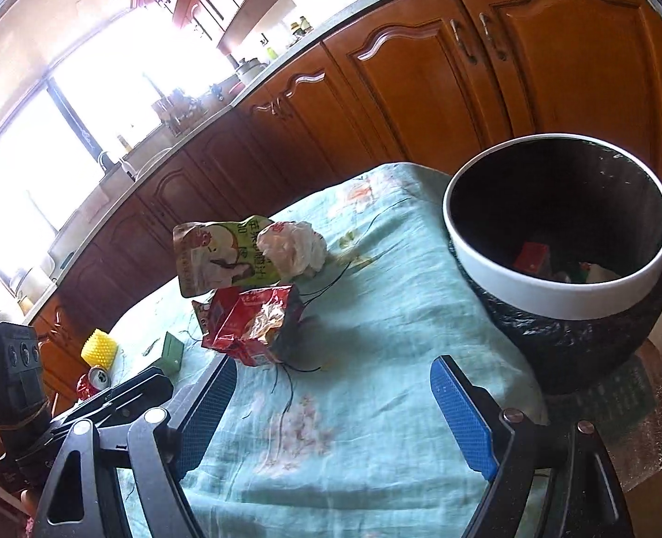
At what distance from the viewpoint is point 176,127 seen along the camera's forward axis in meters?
1.506

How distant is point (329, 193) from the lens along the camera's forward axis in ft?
1.318

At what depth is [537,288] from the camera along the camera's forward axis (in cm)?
12.9

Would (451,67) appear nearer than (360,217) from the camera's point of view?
No

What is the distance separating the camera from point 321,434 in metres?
0.157

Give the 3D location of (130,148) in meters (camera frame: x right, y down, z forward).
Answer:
(-1.359, -0.835, 1.475)

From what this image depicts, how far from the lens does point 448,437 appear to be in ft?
0.385

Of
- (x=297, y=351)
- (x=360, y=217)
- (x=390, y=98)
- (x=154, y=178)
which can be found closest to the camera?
(x=297, y=351)

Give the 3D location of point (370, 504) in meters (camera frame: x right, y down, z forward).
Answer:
(0.020, 0.121, 0.110)

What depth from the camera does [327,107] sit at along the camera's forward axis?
0.911m

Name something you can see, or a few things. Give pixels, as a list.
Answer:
- red drink can (91,381)

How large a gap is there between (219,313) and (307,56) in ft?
2.875

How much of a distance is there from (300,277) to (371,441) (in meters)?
0.187

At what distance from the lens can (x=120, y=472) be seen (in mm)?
207

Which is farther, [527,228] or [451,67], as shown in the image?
[451,67]

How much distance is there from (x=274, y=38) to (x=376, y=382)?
2.004 meters

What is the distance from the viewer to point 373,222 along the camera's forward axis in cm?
28.4

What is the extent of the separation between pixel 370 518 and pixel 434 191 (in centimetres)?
32.0
